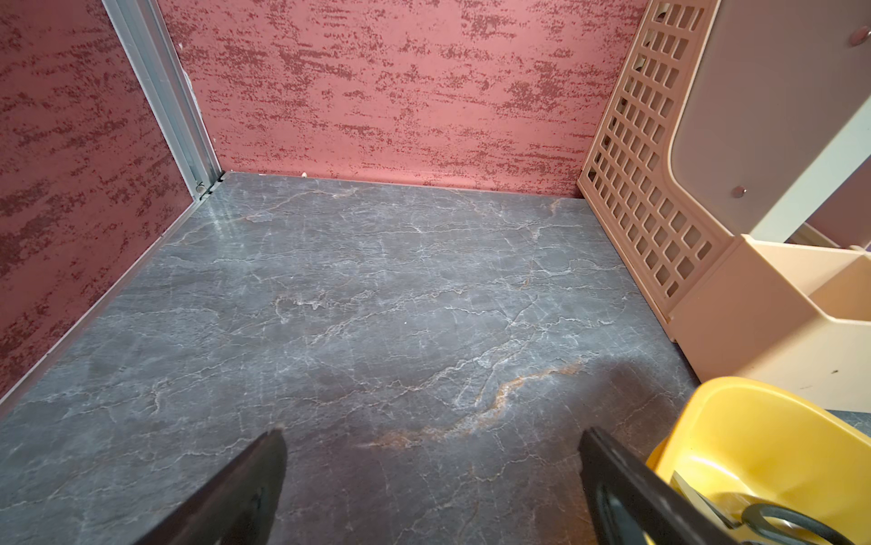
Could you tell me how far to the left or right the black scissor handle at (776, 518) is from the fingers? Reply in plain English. From here, 18.6 centimeters right.
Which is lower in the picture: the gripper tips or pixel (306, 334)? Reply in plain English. In the picture, the gripper tips appear lower than pixel (306, 334).
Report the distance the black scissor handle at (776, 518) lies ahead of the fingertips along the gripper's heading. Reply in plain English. About 2.7 centimeters.
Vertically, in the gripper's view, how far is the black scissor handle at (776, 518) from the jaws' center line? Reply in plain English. 9.8 centimeters down relative to the gripper axis.
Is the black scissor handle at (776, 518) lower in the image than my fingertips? Yes.
